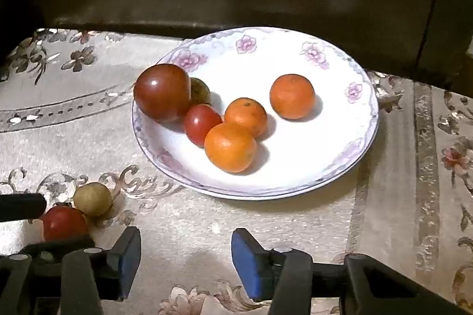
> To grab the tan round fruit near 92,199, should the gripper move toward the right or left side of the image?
left
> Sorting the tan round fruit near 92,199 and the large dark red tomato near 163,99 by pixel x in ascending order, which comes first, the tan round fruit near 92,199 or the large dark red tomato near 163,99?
the tan round fruit
